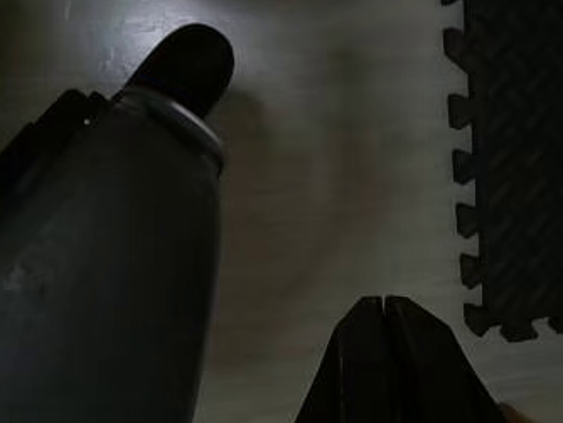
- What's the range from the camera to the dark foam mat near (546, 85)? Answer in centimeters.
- 64.3 centimetres.
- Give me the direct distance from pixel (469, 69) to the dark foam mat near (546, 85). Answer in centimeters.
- 7.8 centimetres.
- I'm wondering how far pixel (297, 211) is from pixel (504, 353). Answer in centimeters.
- 26.7 centimetres.
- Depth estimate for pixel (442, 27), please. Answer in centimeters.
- 64.3 centimetres.
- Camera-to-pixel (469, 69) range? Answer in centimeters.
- 63.8 centimetres.
